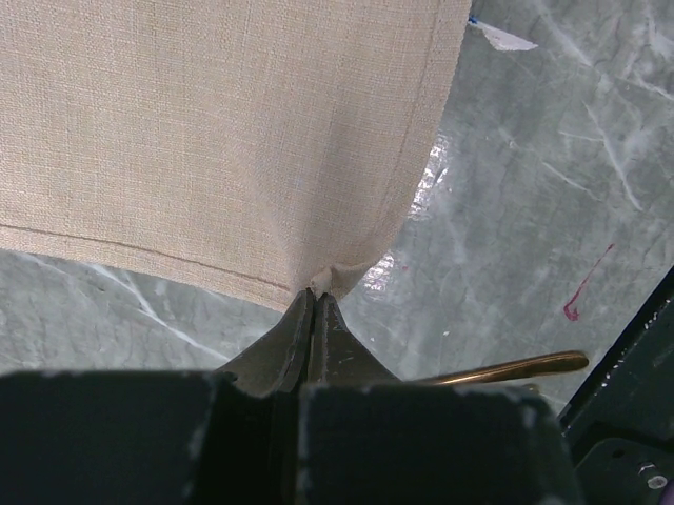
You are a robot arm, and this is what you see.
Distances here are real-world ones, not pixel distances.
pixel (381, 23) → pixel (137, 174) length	111 mm
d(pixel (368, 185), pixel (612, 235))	110 mm
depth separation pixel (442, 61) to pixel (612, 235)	31 mm
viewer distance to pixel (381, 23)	141 mm
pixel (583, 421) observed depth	220 mm
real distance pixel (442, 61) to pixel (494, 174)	49 mm
